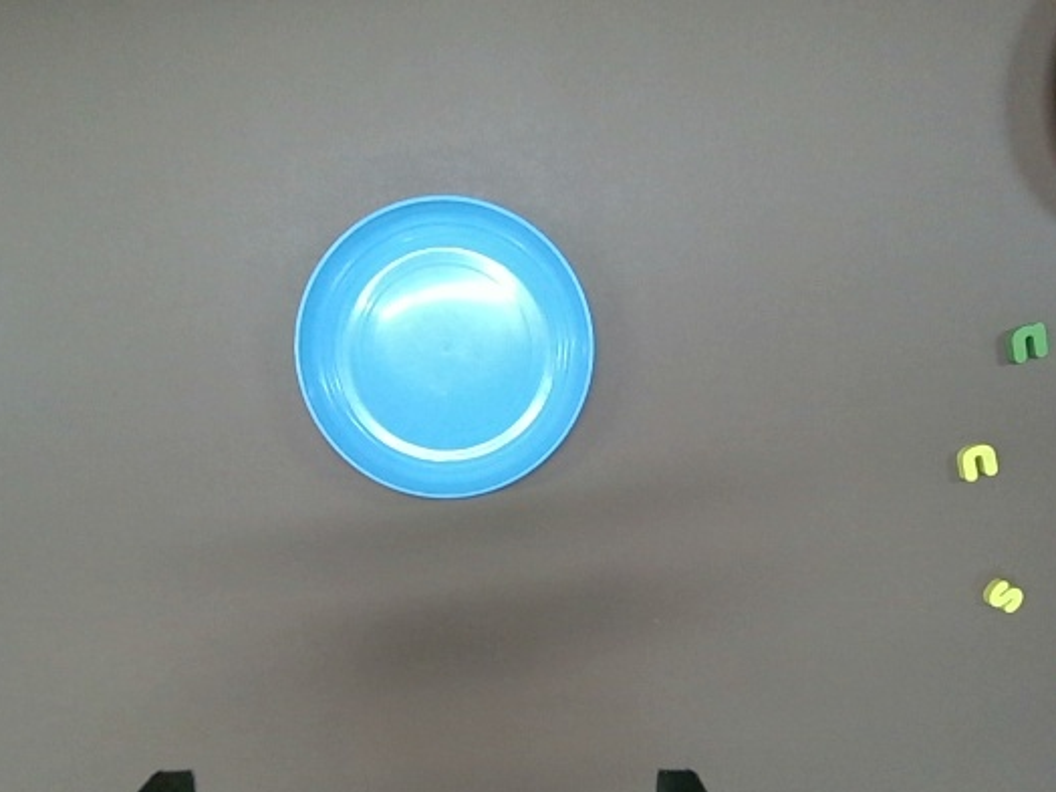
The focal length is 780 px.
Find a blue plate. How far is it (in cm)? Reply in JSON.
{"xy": [442, 321], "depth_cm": 53.0}
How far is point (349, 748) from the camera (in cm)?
59.2
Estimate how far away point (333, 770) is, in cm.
59.6
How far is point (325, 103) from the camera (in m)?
0.509
